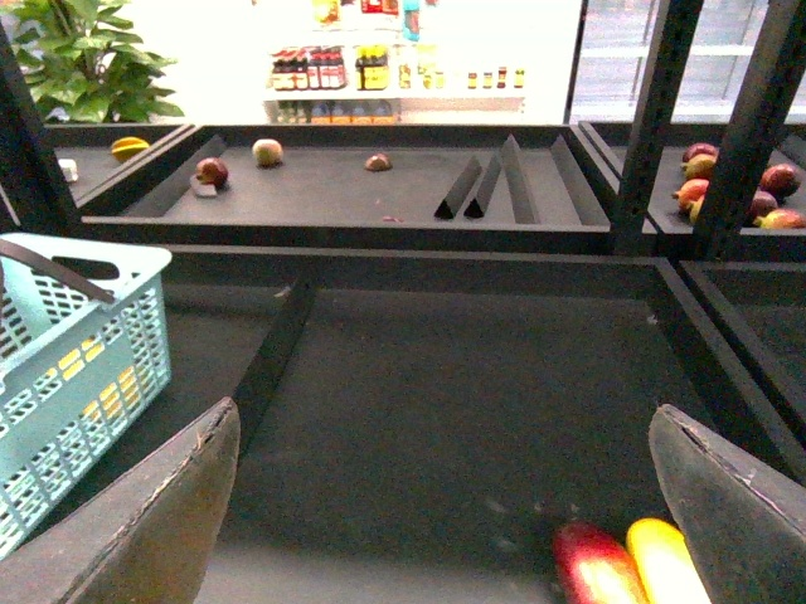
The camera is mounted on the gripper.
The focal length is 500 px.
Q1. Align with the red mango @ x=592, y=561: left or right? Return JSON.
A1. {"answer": "right"}

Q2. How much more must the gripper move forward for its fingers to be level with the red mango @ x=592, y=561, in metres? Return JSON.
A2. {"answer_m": 0.186}

